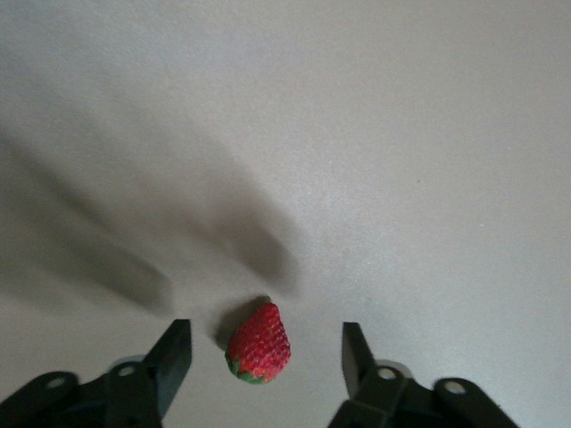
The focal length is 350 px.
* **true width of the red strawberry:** 3.2 centimeters
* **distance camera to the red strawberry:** 16.7 centimeters
